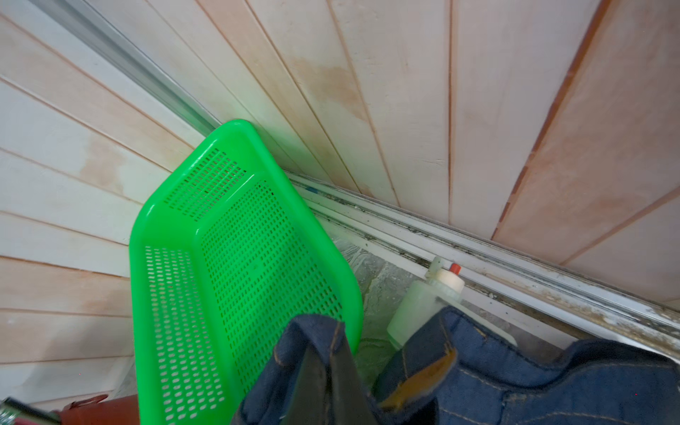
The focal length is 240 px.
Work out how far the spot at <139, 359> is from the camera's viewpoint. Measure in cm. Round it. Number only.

28

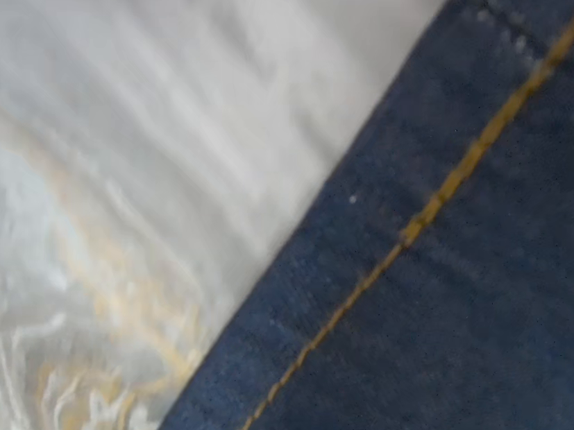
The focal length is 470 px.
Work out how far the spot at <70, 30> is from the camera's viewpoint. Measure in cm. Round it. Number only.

9

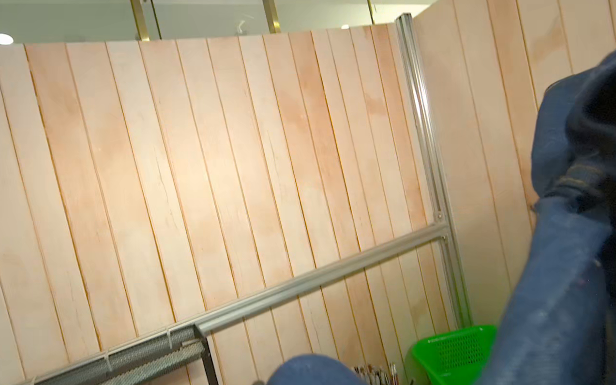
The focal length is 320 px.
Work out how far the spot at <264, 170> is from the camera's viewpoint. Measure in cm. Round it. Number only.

74

